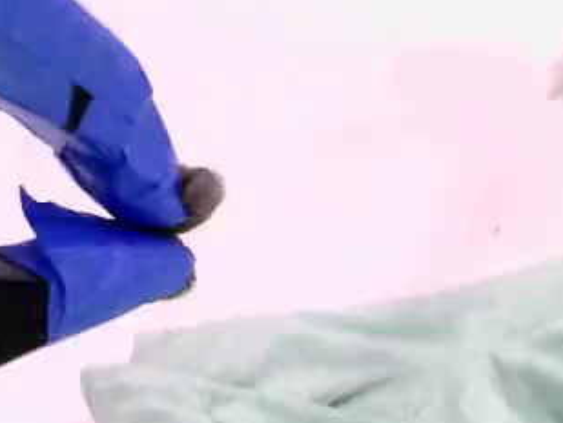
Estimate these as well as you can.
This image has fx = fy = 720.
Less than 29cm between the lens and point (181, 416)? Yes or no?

Yes

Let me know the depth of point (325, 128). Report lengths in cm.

29.3cm.

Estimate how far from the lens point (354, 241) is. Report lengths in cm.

It's about 24.5cm away.

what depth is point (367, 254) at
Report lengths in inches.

Roughly 9.4in from the viewpoint.

